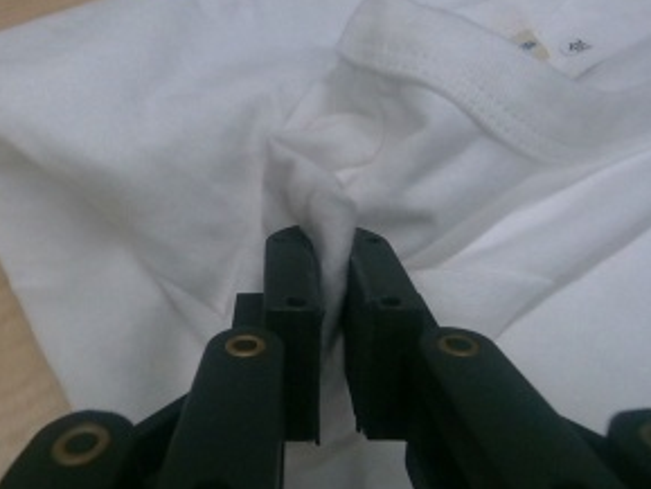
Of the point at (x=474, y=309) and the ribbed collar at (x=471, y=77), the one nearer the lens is the point at (x=474, y=309).
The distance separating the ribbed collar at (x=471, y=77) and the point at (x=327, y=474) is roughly 11 centimetres.
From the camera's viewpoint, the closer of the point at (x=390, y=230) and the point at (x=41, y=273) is the point at (x=41, y=273).
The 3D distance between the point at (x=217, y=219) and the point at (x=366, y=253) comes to 4 centimetres.
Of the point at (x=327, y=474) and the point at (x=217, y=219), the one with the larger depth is the point at (x=217, y=219).
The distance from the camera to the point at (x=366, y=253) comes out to 9 centimetres.
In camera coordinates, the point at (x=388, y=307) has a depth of 8 centimetres.
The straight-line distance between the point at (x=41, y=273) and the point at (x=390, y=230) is 8 centimetres.
